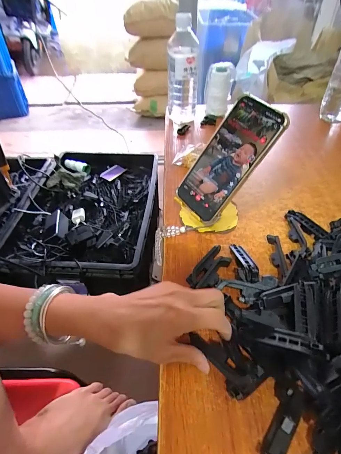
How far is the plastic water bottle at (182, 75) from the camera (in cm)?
63.0
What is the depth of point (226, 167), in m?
0.37
